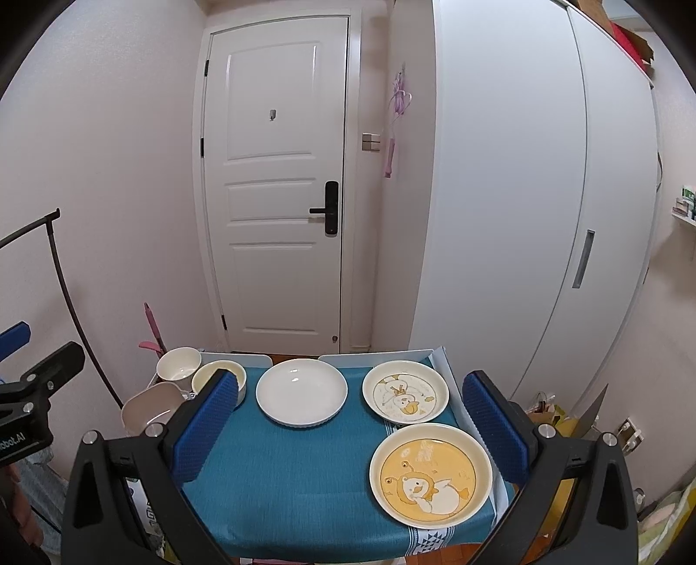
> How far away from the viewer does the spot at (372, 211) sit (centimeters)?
136.3
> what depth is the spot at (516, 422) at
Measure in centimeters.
6.9
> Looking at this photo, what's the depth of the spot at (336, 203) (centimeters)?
131.5
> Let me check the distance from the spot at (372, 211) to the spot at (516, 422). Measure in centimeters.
138.5
